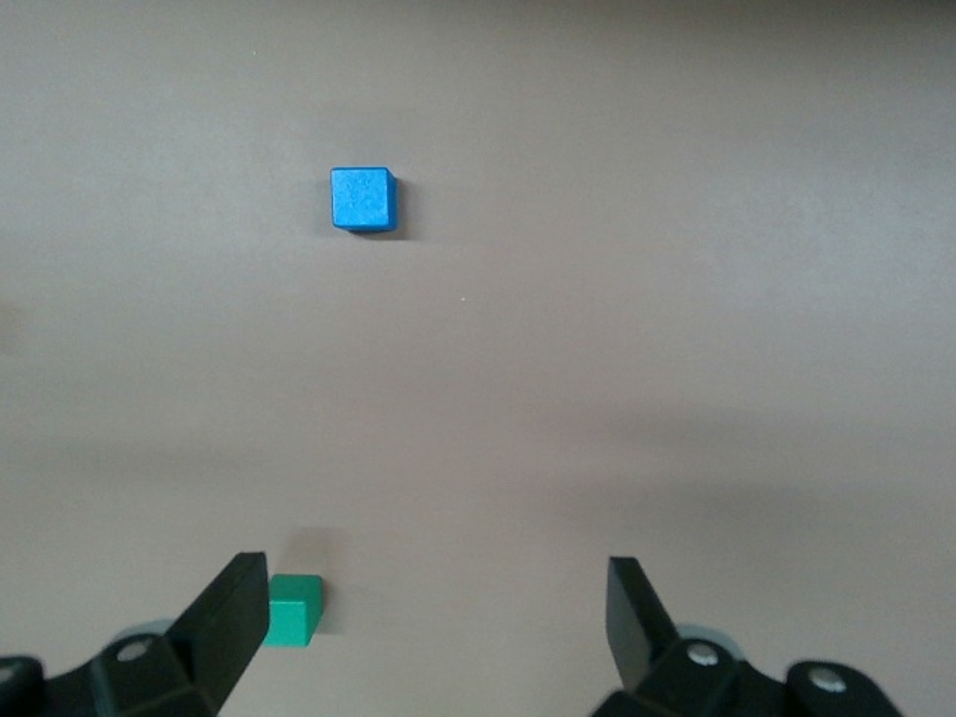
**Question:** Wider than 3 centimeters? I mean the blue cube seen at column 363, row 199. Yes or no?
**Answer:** yes

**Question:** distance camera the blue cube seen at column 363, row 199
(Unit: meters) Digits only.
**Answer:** 0.491

